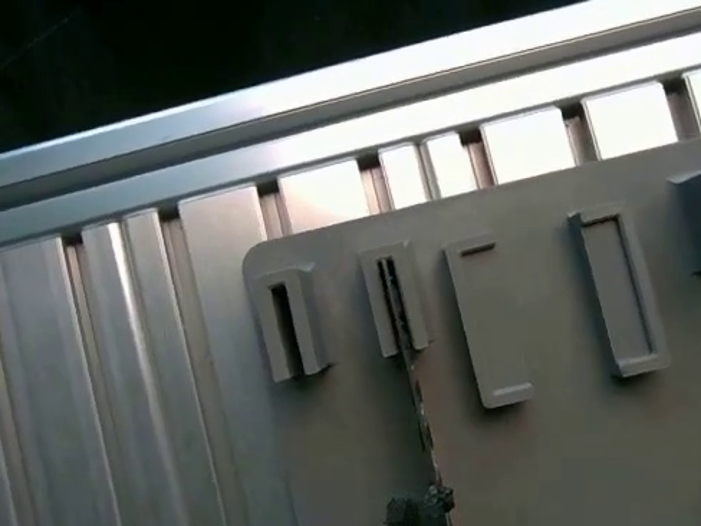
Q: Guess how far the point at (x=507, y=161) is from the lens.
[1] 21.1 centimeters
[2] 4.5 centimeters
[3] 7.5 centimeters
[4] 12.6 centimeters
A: [1]
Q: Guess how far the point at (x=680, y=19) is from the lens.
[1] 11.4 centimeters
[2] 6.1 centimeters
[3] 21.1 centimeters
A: [3]
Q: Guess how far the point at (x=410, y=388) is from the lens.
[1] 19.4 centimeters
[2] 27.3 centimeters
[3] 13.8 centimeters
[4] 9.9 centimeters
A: [1]
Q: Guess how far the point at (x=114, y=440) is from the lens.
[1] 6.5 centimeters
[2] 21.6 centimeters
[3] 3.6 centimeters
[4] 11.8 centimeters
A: [2]
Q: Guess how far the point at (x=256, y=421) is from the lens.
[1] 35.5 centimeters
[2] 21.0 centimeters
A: [2]
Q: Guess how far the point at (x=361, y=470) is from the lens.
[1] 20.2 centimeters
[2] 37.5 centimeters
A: [1]
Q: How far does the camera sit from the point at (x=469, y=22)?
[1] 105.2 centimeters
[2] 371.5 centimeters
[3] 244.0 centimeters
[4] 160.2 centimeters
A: [1]
